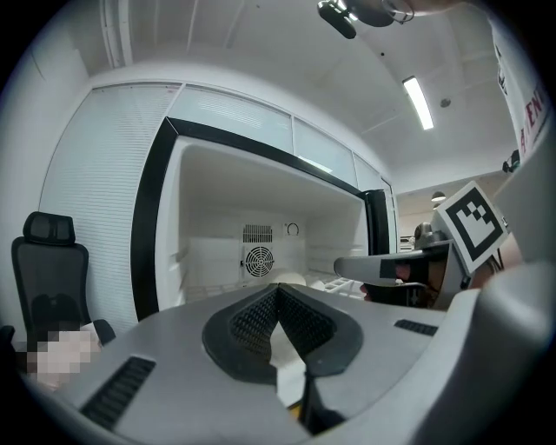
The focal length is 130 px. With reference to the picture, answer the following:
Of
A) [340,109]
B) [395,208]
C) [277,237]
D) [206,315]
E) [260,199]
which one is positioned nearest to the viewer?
[206,315]

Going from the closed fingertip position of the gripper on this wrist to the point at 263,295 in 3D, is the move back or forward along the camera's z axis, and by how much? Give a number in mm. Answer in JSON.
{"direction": "back", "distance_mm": 24}

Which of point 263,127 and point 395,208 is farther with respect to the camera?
point 395,208

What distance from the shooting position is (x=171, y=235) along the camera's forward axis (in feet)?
0.310

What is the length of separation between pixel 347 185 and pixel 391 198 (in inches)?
140.22

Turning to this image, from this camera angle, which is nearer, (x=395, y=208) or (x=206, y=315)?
(x=206, y=315)

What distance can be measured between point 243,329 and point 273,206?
0.264 metres

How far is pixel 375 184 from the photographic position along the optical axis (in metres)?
1.998

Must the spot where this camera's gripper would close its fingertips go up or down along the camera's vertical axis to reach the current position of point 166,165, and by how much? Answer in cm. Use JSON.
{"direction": "up", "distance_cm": 9.9}

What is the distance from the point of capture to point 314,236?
0.397m

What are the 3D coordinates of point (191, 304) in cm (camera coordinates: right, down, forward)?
(-5.3, 5.3, 6.5)

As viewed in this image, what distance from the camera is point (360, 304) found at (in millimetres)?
64

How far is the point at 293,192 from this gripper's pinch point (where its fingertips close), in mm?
154

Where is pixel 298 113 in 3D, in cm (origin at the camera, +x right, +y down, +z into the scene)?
(24.1, -120.4, 121.8)

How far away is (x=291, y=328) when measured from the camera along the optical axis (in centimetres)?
8.4

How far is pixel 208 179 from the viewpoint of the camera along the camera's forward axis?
15.2 cm

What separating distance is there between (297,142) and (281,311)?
52.72 inches

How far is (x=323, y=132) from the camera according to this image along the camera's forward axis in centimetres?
138.0

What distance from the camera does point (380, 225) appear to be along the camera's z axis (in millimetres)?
258

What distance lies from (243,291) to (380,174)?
10.470 ft

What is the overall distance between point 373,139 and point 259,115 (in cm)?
259.4

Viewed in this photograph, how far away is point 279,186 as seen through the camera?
0.647 ft

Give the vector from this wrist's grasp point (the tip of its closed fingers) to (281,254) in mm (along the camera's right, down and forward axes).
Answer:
(7, 45, 265)

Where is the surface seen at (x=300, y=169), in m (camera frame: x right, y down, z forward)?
(0.031, -0.068, 0.167)

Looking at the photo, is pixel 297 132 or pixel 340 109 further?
pixel 340 109

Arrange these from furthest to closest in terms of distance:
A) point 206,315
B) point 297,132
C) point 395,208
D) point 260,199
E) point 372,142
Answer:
point 395,208 > point 372,142 > point 297,132 > point 260,199 > point 206,315
